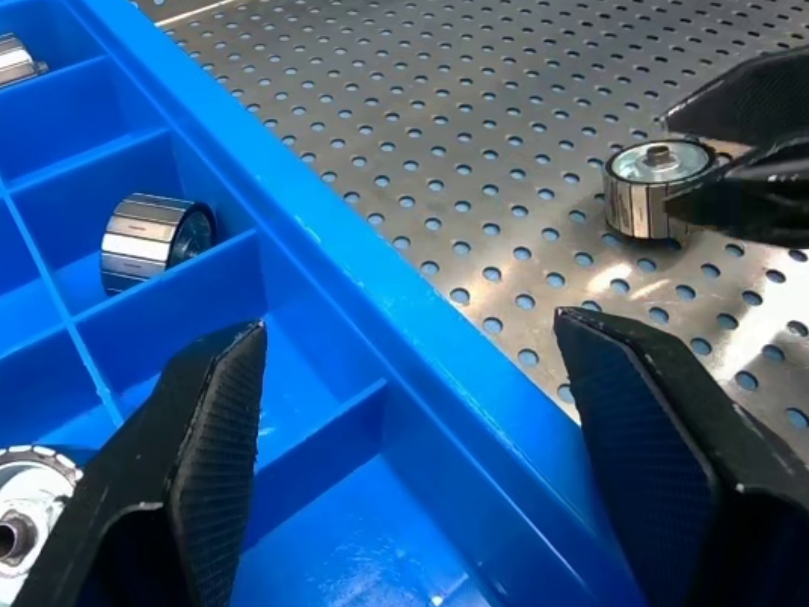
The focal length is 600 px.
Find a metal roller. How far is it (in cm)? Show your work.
Position in the image: (154, 233)
Edges: (101, 255), (205, 205)
Size in the image = sqrt((205 - 101)^2 + (255 - 205)^2) = 115 px
Real size ≈ 3.2 cm
Depth = focal length * real size / size in the image = 600 * 3.2 / 115 = 16.7 cm
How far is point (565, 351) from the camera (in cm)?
11.0
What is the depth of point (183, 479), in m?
0.064
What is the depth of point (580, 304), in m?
0.210
